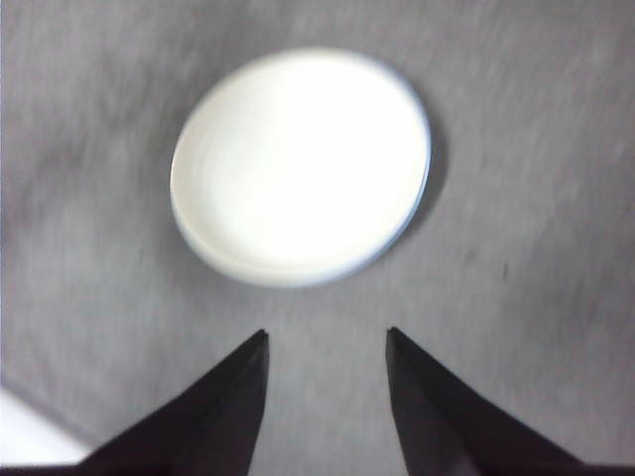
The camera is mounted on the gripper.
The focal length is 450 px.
finger-to-white plate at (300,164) gap:
27.2 cm.
